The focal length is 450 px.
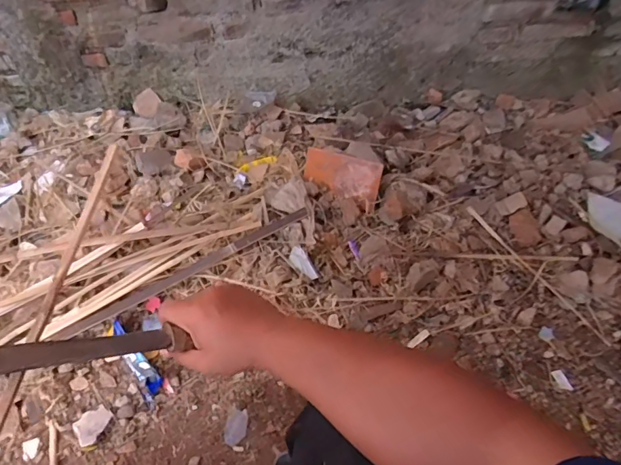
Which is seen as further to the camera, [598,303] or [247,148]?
[247,148]

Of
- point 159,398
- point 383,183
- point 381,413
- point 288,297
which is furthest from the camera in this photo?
point 383,183

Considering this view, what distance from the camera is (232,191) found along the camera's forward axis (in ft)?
3.915

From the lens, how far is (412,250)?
1.078m

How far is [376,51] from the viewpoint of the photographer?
1.358 m

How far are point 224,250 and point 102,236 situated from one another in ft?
0.968

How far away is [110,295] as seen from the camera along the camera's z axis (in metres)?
0.966

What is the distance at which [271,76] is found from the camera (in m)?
1.386

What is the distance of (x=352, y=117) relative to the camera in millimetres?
1403

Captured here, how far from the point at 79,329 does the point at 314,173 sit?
26.08 inches

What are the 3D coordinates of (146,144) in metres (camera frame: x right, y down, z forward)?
(-0.470, -0.251, 1.271)

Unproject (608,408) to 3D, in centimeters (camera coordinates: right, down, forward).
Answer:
(57.0, 33.8, 89.9)

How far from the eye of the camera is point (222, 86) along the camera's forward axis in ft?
4.596

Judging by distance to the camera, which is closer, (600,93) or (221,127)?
(221,127)

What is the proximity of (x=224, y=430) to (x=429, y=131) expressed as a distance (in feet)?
3.409

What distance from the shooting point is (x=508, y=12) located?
4.426ft

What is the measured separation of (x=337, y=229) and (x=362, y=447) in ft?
2.471

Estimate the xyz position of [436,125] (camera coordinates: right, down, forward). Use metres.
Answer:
(0.389, -0.335, 1.432)

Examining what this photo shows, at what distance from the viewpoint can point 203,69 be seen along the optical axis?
137.2 centimetres

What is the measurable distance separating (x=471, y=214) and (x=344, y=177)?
0.328 m

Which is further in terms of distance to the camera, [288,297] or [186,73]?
[186,73]

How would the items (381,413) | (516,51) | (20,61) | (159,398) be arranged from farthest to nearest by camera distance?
1. (516,51)
2. (20,61)
3. (159,398)
4. (381,413)

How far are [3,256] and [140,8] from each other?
756mm
